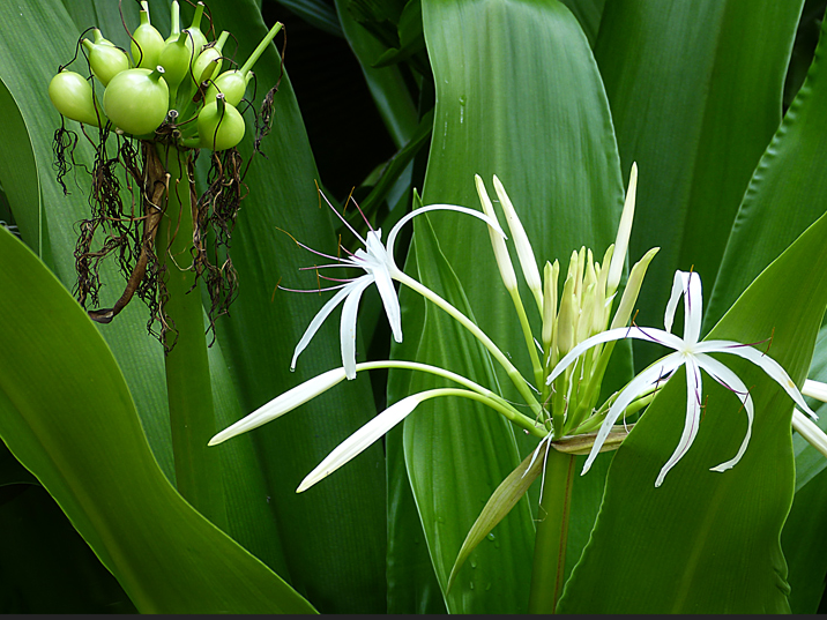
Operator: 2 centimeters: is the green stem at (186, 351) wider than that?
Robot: Yes
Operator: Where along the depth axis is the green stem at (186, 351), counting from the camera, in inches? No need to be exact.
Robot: Measured from the camera, the green stem at (186, 351) is 26 inches away.
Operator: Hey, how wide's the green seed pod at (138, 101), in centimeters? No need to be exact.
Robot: The green seed pod at (138, 101) is roughly 5 centimeters across.
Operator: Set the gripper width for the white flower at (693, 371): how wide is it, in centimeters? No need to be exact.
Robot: The estimated width of the white flower at (693, 371) is 14 centimeters.
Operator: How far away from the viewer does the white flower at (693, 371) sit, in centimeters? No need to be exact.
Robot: The camera sees the white flower at (693, 371) at a depth of 54 centimeters.
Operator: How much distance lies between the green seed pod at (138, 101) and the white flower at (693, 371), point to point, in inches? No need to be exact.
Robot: Going straight from the green seed pod at (138, 101) to the white flower at (693, 371) covers 15 inches.
